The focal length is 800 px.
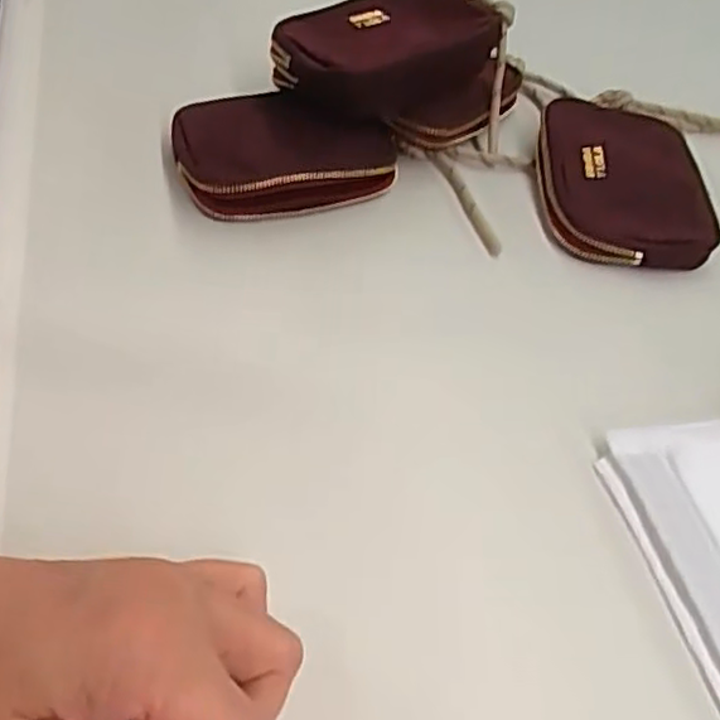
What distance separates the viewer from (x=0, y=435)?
1.050 ft

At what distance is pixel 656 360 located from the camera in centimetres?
39.6

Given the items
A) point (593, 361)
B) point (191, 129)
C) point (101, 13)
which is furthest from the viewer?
point (101, 13)

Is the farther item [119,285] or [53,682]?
[119,285]

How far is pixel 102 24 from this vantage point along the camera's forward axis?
0.552 meters

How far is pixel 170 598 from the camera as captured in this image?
9.61 inches

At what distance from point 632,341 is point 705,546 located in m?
0.105

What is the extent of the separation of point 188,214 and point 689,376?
0.840ft

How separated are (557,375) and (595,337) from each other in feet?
0.113

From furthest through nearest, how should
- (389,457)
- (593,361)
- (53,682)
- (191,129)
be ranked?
(191,129), (593,361), (389,457), (53,682)

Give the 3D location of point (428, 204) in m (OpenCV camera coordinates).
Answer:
(0.036, -0.085, 0.439)

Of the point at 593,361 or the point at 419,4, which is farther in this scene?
the point at 419,4

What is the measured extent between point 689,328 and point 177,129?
0.284m

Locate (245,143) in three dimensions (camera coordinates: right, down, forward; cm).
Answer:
(-6.3, -11.8, 42.3)

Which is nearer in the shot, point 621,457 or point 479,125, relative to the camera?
point 621,457

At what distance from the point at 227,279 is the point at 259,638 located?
182mm

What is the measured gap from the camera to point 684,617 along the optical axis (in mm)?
325

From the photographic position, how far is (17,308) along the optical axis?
1.182 ft

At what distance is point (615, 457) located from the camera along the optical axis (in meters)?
0.358

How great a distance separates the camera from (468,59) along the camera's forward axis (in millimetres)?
444

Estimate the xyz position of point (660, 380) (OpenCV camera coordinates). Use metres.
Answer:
(0.135, 0.007, 0.388)

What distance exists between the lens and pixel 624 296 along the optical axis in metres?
0.424

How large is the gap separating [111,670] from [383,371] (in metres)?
0.186
